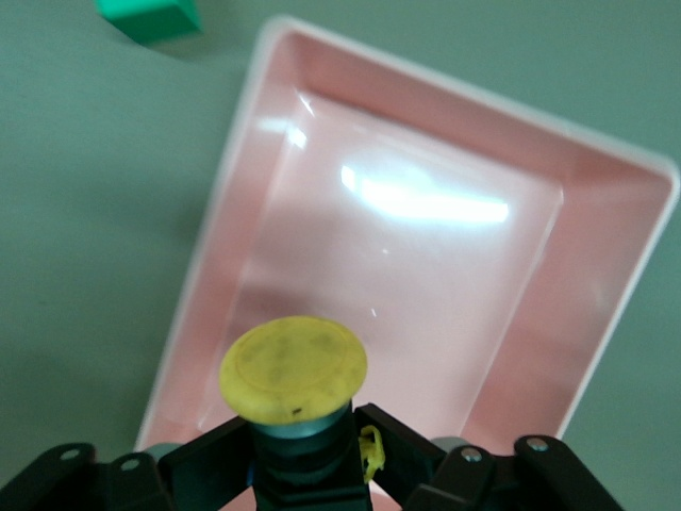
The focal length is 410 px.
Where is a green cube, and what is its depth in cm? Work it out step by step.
Position in the image: (145, 20)
Opposite edges: (110, 21), (199, 21)
Size in the image = 199 - 110 = 89 px
True size ≈ 5.9 cm
Depth = focal length * true size / size in the image = 410 * 5.9 / 89 = 27.2 cm
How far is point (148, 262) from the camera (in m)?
0.335
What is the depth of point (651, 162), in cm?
22.5
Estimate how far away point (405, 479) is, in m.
0.092
